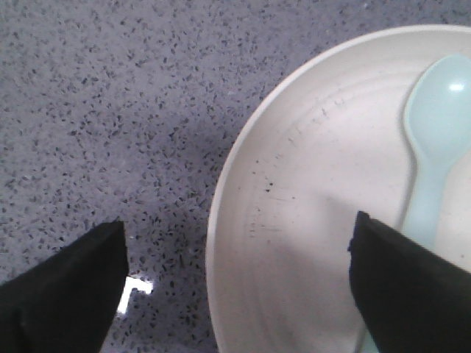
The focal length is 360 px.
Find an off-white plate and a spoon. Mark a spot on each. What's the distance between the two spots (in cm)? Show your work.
Off-white plate: at (321, 154), depth ~ 17.1 cm
Spoon: at (437, 113), depth ~ 16.6 cm
Gap across the image ~ 5.5 cm
Depth gap = 17.1 - 16.6 = 0.5 cm
Distance = sqrt(gap across the image**2 + depth gap**2) = sqrt(5.5**2 + 0.5**2) = 5.5 cm
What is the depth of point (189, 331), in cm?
15.6
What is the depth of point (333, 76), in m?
0.165
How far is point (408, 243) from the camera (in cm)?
8.9
